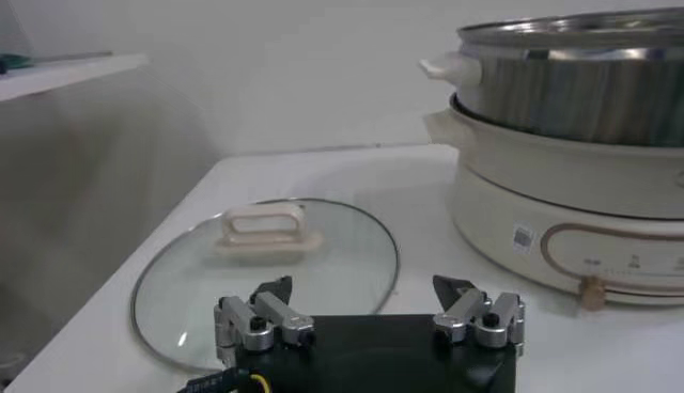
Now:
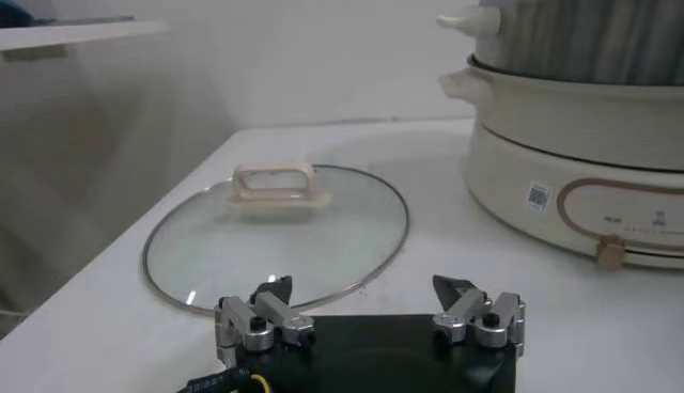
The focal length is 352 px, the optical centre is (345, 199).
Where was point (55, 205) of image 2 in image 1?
[26, 239]
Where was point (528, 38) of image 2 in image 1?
[508, 92]
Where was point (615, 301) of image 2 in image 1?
[599, 341]
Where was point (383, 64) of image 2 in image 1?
[365, 94]
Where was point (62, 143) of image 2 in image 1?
[35, 176]
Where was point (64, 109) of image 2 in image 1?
[38, 141]
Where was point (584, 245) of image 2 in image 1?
[567, 284]
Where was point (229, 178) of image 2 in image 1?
[215, 216]
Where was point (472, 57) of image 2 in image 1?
[455, 98]
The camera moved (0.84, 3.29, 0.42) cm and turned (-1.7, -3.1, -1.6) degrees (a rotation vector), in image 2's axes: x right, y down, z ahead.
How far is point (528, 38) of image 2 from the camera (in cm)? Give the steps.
In image 1: (508, 92)
Lens distortion: small
With the camera's turn undone = (508, 92) rotated by (1.7, 3.1, 1.6) degrees = (537, 82)
Parallax in y = 82 - 38 = 44 px
Pixels from centre = 82 - 199 = -117 px
Depth = (focal length * move down - pixels from centre * move ahead) / parallax = (352 * 3.29 - (-117) * 0.42) / 44 = (1158.08 - (-49.14)) / 44 = 1207.22 / 44 = 27.4 cm
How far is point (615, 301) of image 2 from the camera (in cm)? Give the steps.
In image 1: (599, 341)
Lens distortion: small
With the camera's turn undone = (599, 341) rotated by (1.7, 3.1, 1.6) degrees = (622, 342)
Parallax in y = 342 - 301 = 41 px
Pixels from centre = 342 - 199 = 143 px
Depth = (focal length * move down - pixels from centre * move ahead) / parallax = (352 * 3.29 - 143 * 0.42) / 41 = (1158.08 - 60.06) / 41 = 1098.02 / 41 = 26.8 cm
